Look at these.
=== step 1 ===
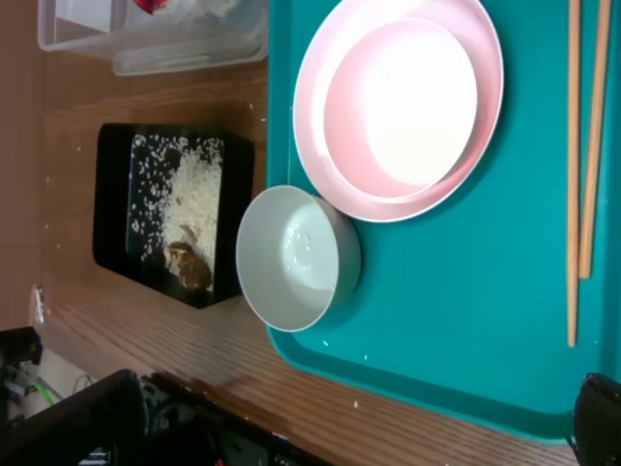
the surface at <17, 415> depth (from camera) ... 3495 millimetres.
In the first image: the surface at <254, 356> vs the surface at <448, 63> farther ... The surface at <254, 356>.
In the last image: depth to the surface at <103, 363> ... 715 millimetres.
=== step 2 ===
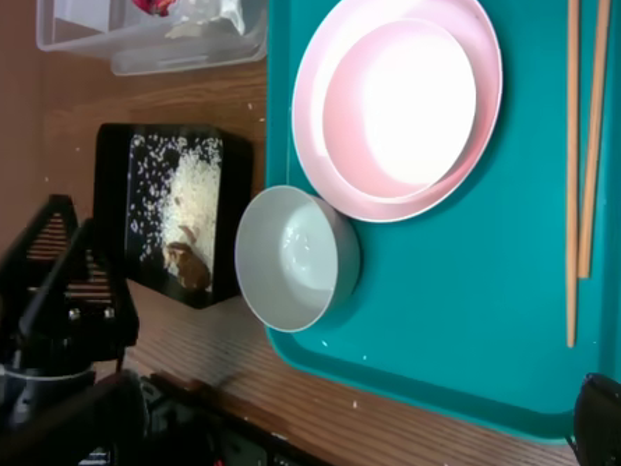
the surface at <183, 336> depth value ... 566 millimetres.
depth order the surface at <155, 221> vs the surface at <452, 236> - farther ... The surface at <155, 221>.
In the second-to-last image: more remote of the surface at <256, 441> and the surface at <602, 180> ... The surface at <256, 441>.
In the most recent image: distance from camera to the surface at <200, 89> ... 536 millimetres.
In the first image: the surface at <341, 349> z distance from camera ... 399 millimetres.
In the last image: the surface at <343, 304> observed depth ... 392 millimetres.
